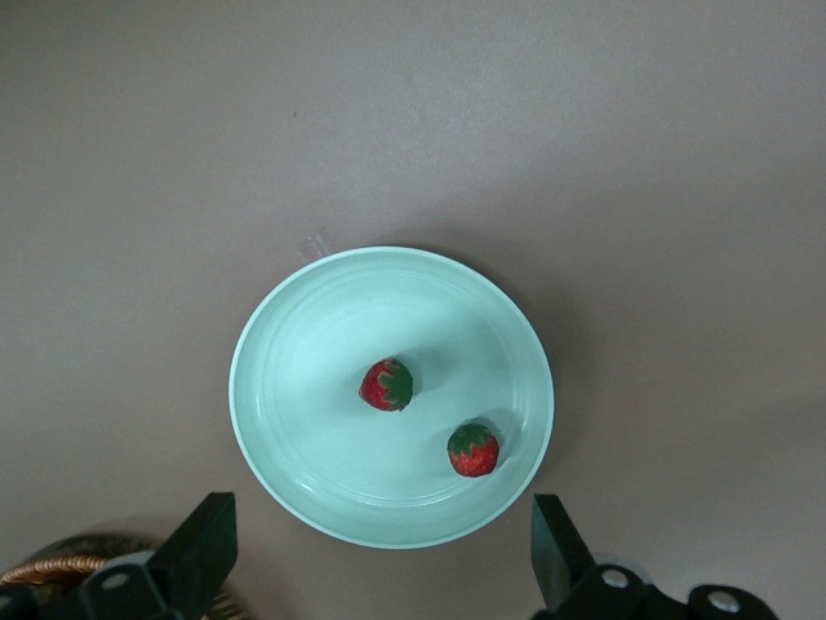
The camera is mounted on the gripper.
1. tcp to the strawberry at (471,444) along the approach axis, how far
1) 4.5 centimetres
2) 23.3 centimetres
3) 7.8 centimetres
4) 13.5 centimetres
4
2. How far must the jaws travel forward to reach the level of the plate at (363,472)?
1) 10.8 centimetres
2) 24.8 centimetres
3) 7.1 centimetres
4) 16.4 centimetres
4
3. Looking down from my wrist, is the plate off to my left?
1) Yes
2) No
1
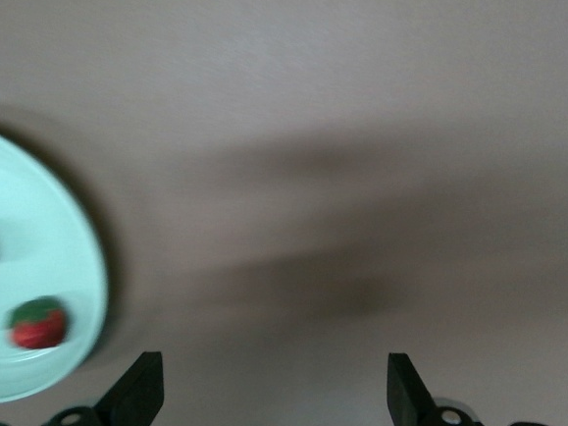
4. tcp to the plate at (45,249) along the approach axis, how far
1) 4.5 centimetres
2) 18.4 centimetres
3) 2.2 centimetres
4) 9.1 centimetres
4
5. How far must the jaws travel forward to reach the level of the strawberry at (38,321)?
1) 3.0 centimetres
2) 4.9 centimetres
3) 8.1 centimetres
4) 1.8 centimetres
3
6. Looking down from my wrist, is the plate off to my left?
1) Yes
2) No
1
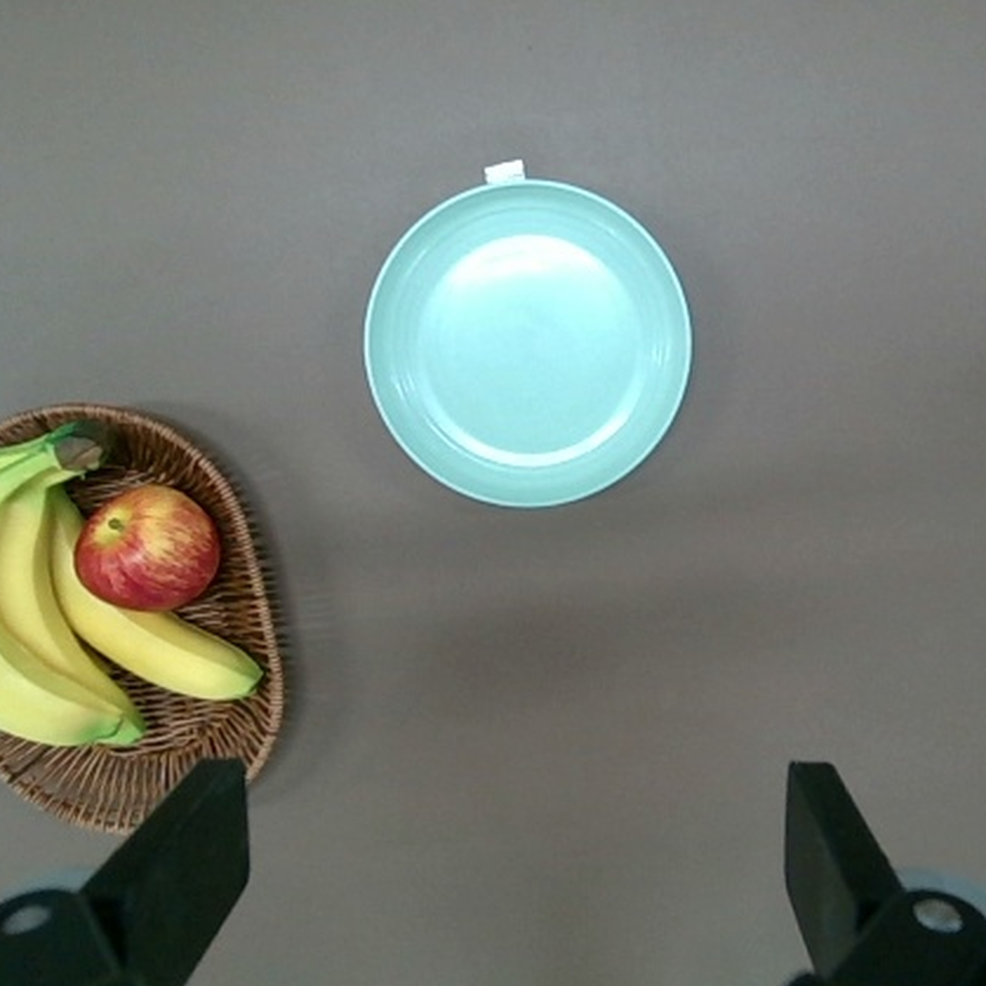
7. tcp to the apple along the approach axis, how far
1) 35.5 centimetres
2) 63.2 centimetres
1
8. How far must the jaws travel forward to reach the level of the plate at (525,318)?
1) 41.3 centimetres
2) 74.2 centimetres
1
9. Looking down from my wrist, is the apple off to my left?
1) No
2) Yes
2
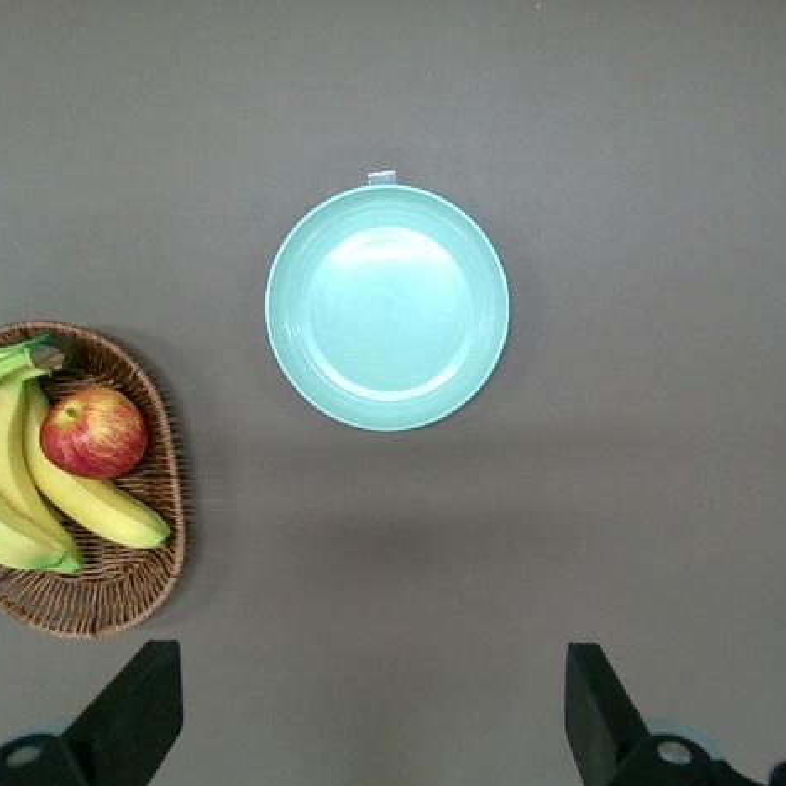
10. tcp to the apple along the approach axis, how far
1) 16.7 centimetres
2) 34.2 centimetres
2
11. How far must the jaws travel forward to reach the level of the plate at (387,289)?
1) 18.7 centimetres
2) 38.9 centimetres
2
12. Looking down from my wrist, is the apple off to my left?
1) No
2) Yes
2
